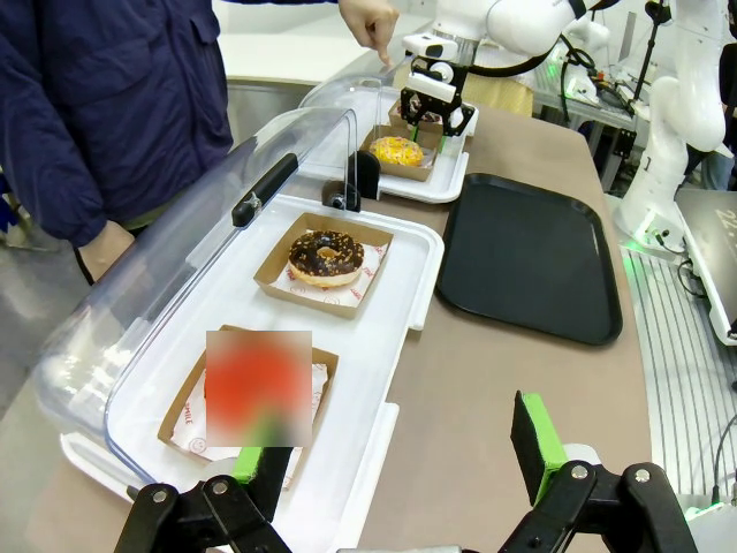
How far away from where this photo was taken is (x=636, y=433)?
380mm

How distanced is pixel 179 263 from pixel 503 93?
1468 millimetres

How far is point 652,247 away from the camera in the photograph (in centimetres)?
85.8

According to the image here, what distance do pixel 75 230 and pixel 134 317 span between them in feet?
1.323

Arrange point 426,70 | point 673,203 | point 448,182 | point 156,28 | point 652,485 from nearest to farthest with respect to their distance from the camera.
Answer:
point 652,485
point 156,28
point 426,70
point 448,182
point 673,203

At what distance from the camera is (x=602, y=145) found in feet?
5.881

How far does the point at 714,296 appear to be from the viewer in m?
0.658

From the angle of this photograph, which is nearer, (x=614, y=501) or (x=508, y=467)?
(x=614, y=501)

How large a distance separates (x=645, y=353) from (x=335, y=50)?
1.348 m

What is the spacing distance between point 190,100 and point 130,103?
0.401 feet

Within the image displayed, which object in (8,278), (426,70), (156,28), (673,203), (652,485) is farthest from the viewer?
(8,278)

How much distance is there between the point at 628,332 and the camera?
484 mm

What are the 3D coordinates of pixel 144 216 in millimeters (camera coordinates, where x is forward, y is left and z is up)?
(634, 380, 113)

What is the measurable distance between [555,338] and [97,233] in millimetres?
658

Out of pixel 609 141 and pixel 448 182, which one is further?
pixel 609 141

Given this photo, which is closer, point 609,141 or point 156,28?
point 156,28

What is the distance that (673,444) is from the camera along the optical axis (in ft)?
1.712

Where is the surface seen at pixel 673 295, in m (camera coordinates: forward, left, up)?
(0.772, -0.692, -0.029)

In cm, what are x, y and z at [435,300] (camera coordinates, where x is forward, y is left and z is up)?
(51.0, -8.3, -2.1)

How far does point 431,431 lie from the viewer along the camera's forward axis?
0.387m

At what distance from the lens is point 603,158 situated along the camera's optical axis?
180.8 centimetres

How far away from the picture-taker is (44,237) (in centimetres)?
182.7

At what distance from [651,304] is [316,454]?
2.515 feet
